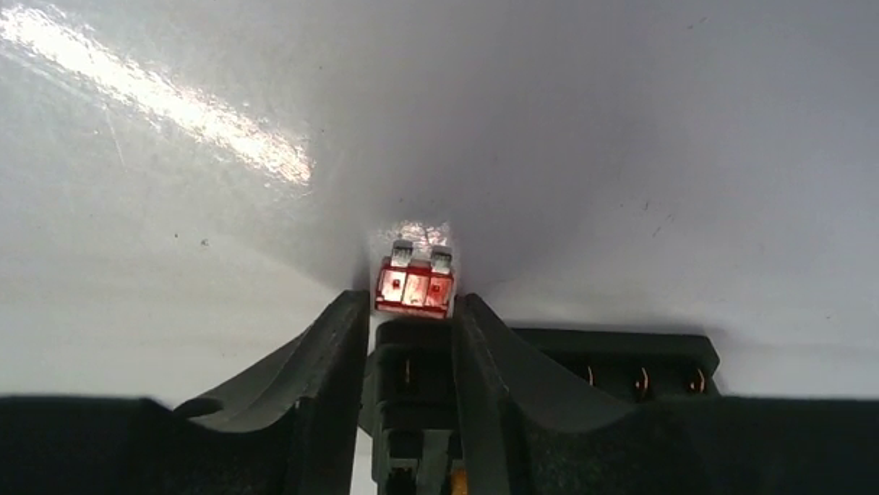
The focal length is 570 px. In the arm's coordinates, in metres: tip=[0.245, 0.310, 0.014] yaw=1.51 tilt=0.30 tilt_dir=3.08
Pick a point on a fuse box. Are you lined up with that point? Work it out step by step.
Fuse box: pixel (619, 364)
Where the gripper would land: (399, 304)
Offset right in the image ≈ 0.058 m
Offset up in the image ≈ -0.016 m
Image right, in the arm's axes = (cos(yaw), sin(yaw)) = (cos(1.51), sin(1.51)) = (0.061, 0.998)
Image up, in the arm's axes = (-sin(yaw), cos(yaw)) = (-0.998, 0.061)
Move = offset right × image right + offset up × image up = 0.058 × (0.061, 0.998) + (-0.016) × (-0.998, 0.061) = (0.020, 0.057) m
Target = tip + move = (0.245, 0.310) + (0.020, 0.057) = (0.265, 0.367) m
Length of the move = √(0.020² + 0.057²) = 0.060 m
Lined up (within 0.02 m)? 0.060 ≥ 0.02, so no
